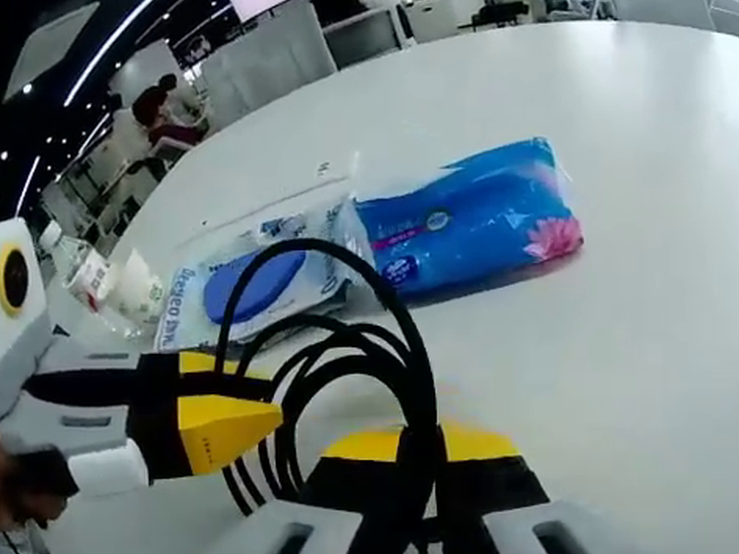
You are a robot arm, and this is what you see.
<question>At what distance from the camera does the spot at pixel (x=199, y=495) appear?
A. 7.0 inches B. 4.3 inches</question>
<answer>A.</answer>
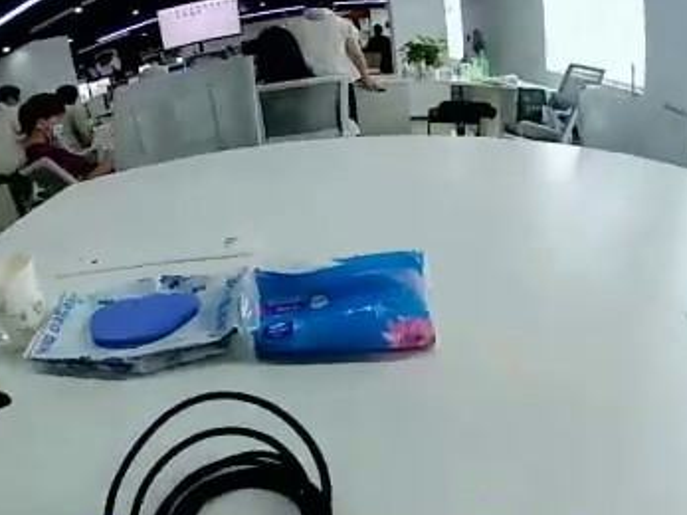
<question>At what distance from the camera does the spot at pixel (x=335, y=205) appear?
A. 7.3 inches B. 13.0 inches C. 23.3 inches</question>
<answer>C.</answer>
